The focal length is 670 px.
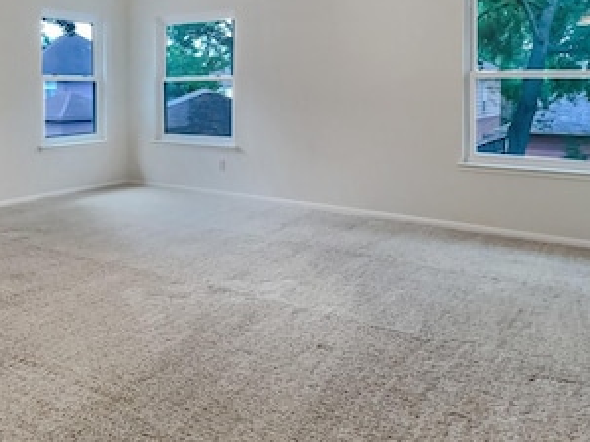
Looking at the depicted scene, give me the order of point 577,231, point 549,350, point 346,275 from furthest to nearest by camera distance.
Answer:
point 577,231
point 346,275
point 549,350

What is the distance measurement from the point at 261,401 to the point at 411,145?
402 centimetres

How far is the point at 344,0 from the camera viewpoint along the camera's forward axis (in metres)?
6.37

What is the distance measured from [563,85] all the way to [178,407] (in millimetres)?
4309

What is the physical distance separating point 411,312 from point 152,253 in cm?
203

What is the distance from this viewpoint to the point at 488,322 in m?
3.54

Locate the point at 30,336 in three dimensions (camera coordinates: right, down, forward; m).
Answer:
(-1.29, 0.56, 3.12)

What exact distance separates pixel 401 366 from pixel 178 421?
41.5 inches

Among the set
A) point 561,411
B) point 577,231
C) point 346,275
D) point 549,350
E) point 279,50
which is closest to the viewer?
point 561,411

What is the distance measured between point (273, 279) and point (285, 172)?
282cm

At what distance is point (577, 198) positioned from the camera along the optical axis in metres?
5.44

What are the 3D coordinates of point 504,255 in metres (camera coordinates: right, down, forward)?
(1.51, 0.26, 5.03)

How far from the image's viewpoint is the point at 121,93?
26.1ft

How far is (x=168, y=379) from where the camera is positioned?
2702 millimetres

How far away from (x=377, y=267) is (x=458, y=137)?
183cm

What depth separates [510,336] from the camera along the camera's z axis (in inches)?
132

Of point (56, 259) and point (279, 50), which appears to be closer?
point (56, 259)

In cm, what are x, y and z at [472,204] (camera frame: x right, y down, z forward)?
(150, -13, 589)

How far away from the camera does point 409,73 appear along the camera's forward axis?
6092 millimetres

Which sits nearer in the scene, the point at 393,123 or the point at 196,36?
the point at 393,123

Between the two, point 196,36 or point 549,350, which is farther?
point 196,36

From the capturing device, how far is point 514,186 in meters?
5.71

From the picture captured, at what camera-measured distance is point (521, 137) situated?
573 cm
